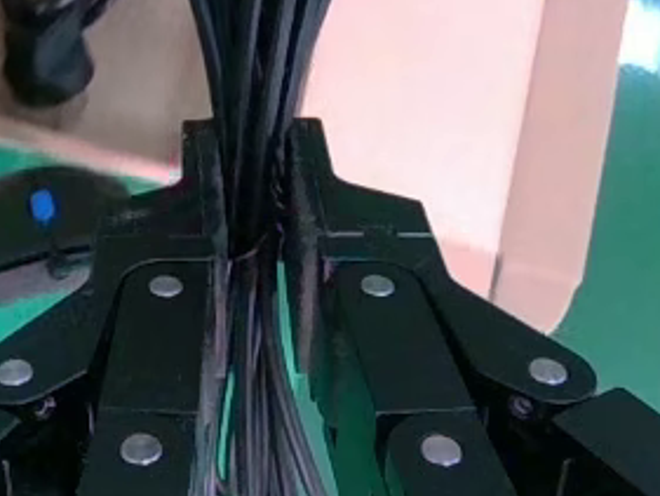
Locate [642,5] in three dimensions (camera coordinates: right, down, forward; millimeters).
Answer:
(173, -137, 592)

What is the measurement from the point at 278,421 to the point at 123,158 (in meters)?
0.291

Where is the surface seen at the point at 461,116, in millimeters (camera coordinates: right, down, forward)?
(65, -68, 531)

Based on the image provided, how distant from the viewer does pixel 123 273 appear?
117mm

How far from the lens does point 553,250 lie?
22.33 inches

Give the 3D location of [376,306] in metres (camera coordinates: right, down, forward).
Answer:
(0.005, 0.006, 0.114)

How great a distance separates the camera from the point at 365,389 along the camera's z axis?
0.102 metres

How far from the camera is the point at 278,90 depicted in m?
0.146

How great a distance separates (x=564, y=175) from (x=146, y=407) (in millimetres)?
496

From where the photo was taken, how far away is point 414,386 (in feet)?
0.333

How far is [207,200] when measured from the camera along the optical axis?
13.3cm

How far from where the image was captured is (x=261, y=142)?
146mm

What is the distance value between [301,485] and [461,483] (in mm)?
69

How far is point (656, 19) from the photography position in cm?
59.9

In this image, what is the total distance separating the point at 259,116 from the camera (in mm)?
146
